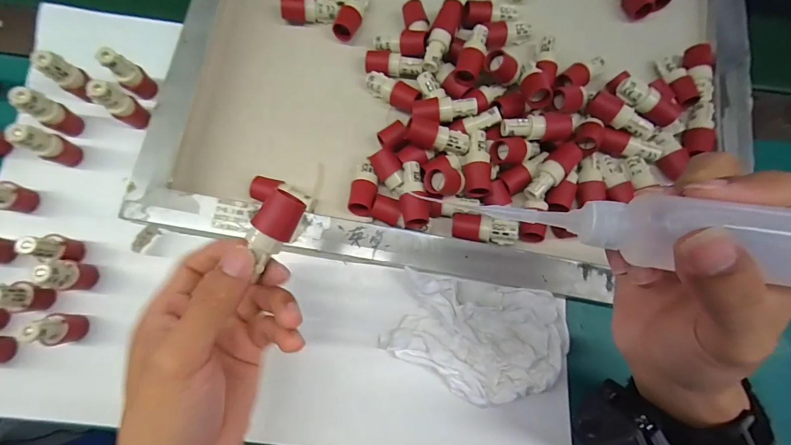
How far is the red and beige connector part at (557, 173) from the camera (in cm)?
30.1
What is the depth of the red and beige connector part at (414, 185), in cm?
29.1
